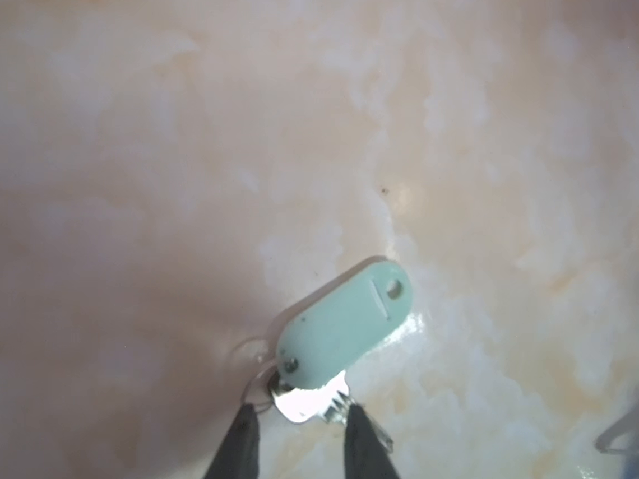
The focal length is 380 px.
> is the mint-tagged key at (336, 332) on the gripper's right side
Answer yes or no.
Yes.
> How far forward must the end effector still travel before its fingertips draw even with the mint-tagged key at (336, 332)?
Roughly 25 mm.
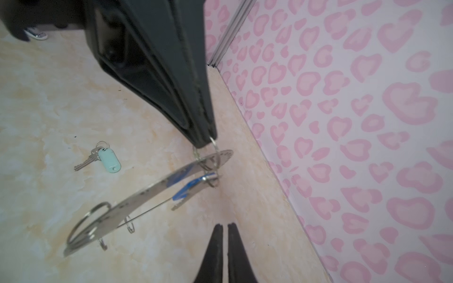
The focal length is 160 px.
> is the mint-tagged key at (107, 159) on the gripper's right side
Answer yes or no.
No.
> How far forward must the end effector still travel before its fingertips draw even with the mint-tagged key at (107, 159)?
Roughly 178 mm.
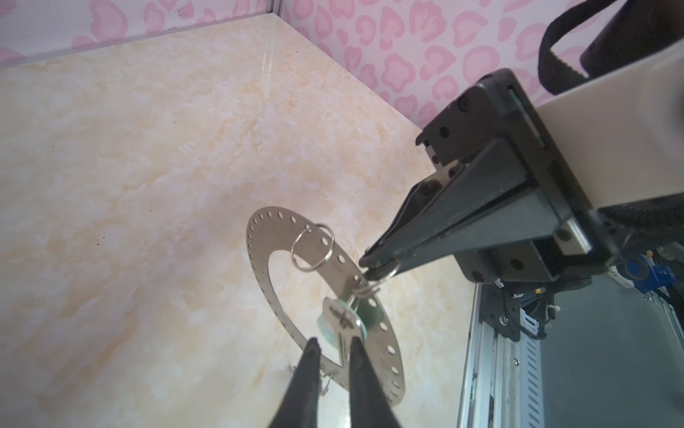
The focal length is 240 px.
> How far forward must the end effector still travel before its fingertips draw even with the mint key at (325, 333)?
Roughly 28 mm.
